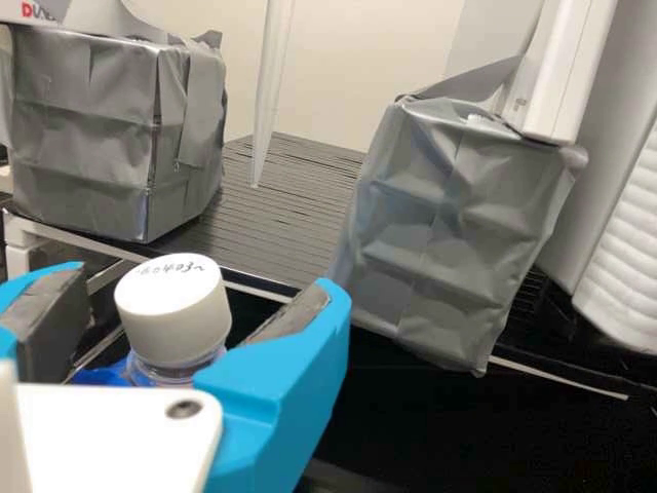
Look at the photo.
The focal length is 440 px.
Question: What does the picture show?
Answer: A gripper with blue jaws is at a capped bottle, with two objects wrapped in grey material, a clear tapered tip and a dark ridged surface behind it.

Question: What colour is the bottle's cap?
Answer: The bottle's cap is white.

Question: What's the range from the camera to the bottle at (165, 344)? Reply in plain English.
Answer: 16.6 cm, roughly.

